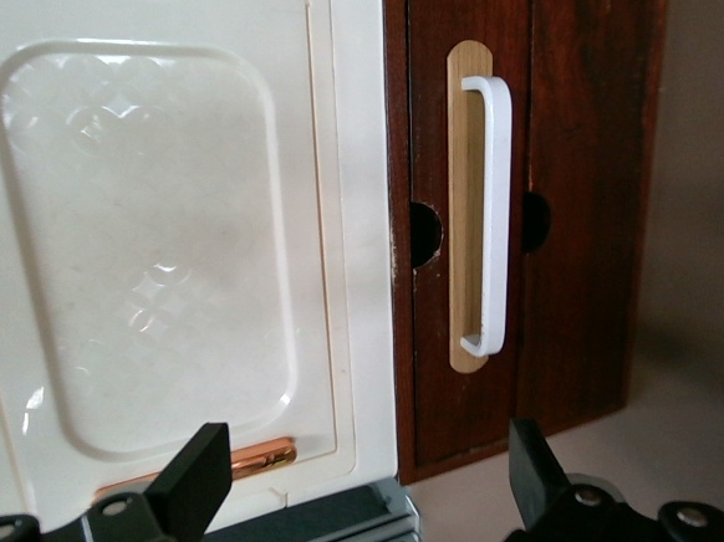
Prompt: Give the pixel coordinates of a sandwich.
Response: Not in this picture

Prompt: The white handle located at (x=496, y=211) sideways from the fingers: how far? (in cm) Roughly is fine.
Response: Right by 7 centimetres

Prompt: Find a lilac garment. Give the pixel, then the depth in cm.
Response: No lilac garment in view

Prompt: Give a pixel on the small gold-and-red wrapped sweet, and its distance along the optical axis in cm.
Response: No small gold-and-red wrapped sweet visible

